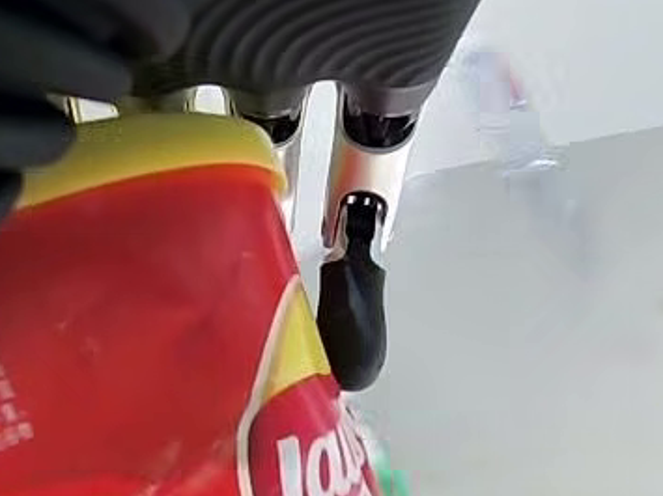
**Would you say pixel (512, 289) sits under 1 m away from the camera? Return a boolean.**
True

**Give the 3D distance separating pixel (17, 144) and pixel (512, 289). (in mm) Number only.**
478

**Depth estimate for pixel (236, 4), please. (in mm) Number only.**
70

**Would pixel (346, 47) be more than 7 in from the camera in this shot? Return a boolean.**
False

